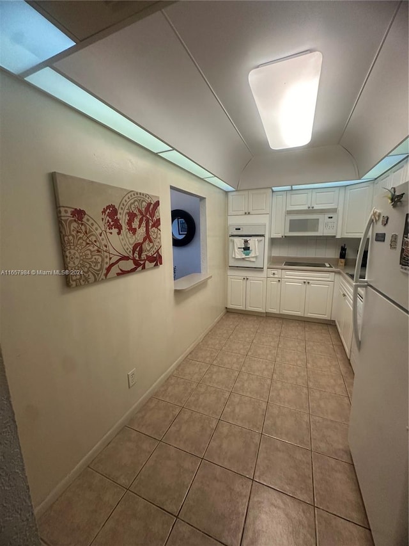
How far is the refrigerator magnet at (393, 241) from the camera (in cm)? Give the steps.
Opposite edges: (394, 233), (392, 249)
Actual span ≈ 7.3 cm
Apparent span = √((394 - 392)² + (249 - 233)²) = 16 px
Focal length ≈ 210 px
Distance from the camera = focal length × actual span / apparent span = 210 × 7.3 / 16 = 95.8 cm
